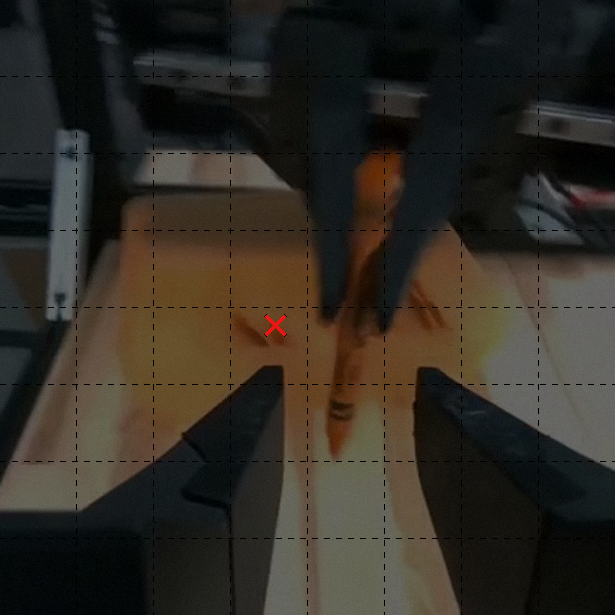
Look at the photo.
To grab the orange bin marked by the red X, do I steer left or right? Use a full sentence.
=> To reach the orange bin marked by the red X, the hand has to go left.
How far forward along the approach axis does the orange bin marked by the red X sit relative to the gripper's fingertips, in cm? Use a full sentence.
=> The axial distance from the jaws to the orange bin marked by the red X is 30.6 centimeters.
